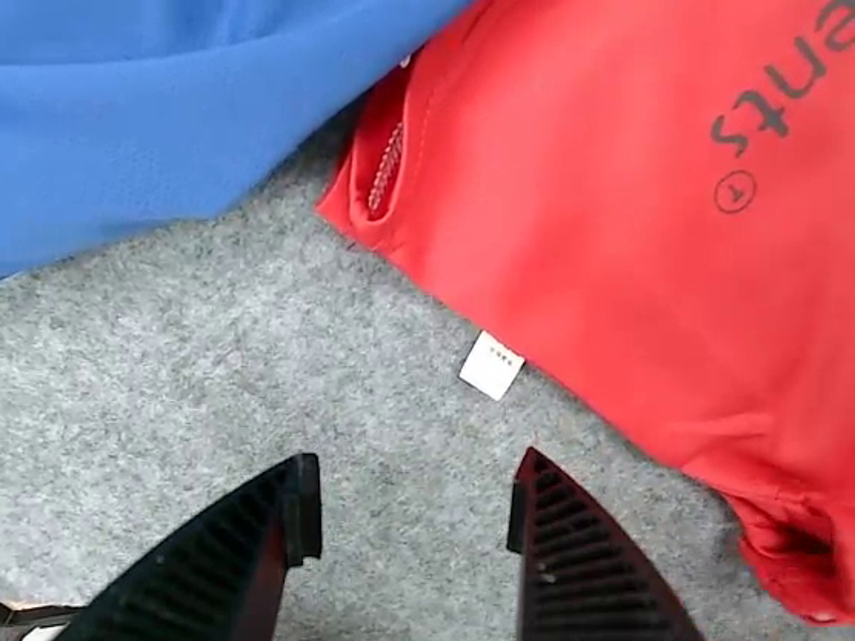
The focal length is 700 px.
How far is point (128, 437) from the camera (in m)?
0.232
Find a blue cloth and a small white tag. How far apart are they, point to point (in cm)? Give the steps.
Blue cloth: at (46, 129), depth ≈ 13.8 cm
Small white tag: at (491, 368), depth ≈ 22.0 cm
Difference across the image ≈ 11.5 cm
Depth difference = 22.0 − 13.8 = 8.2 cm
Distance = √(difference across the image² + depth difference²) = √(11.5² + 8.2²) = 14.1 cm
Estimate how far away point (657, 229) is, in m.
0.184
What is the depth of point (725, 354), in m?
0.198
